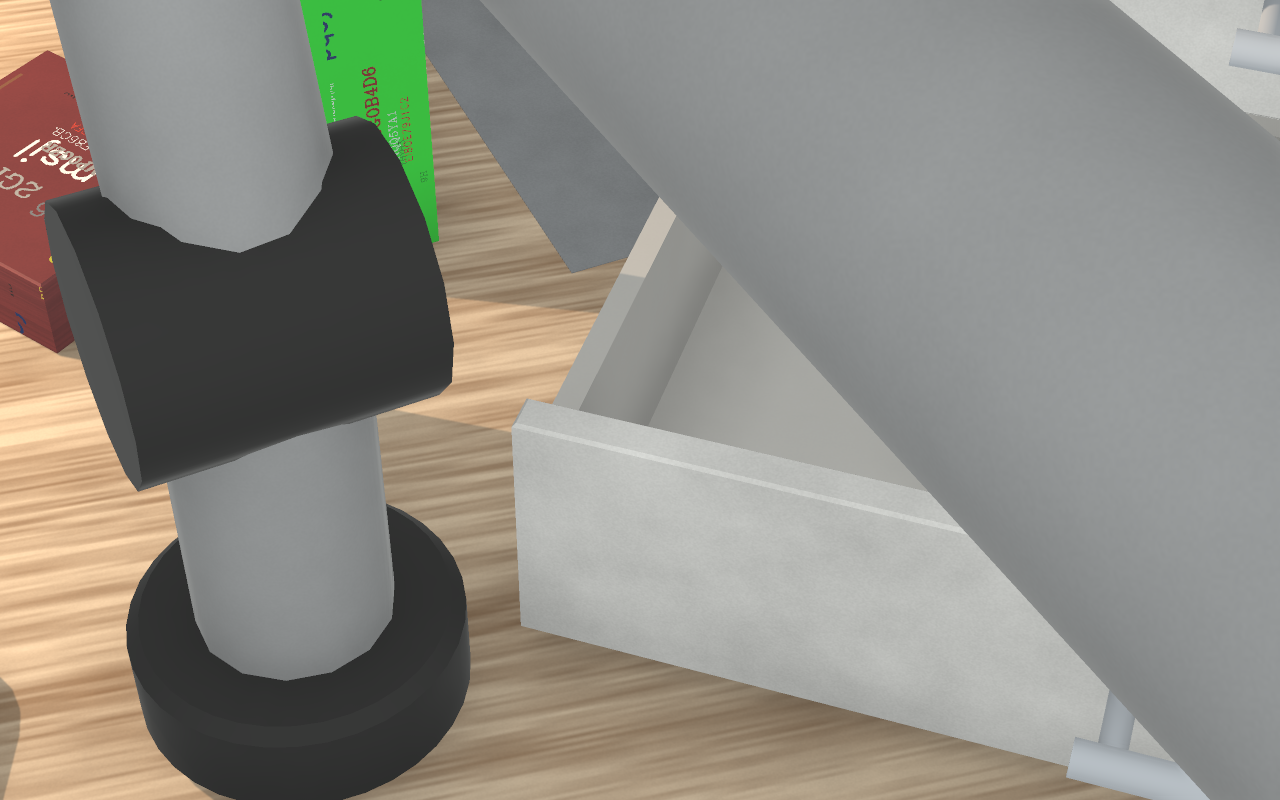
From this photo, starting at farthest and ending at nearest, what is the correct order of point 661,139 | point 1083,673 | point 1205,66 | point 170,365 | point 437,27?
point 437,27 > point 1205,66 > point 1083,673 > point 170,365 > point 661,139

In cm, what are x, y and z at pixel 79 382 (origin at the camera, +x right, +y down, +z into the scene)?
(-19.1, -0.6, 73.7)

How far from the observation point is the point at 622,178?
82.1cm

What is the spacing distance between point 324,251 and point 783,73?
0.899ft

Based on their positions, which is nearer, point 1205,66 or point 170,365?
point 170,365

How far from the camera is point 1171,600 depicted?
0.216 meters

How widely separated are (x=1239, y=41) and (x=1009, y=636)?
0.187 m

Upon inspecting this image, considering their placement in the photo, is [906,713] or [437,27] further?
[437,27]

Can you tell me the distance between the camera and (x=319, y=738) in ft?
1.933

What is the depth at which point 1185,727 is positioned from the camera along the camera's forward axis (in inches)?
8.65

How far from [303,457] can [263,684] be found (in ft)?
0.283

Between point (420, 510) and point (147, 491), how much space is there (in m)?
0.089

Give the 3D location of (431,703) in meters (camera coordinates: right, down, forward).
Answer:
(-0.058, 0.085, 0.608)

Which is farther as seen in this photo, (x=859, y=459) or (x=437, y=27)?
(x=437, y=27)

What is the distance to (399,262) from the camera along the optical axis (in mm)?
518

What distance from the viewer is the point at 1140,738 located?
59.5 centimetres

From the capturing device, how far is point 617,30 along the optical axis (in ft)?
0.895

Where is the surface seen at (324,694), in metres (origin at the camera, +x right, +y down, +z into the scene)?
(-0.087, 0.081, 0.596)

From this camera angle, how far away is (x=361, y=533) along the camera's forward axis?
22.78 inches

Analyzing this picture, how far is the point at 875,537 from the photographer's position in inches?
22.64

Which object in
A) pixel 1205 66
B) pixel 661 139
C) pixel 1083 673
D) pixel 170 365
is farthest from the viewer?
pixel 1205 66

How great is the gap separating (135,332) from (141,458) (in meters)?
0.032

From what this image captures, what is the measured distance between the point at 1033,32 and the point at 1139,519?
60 mm
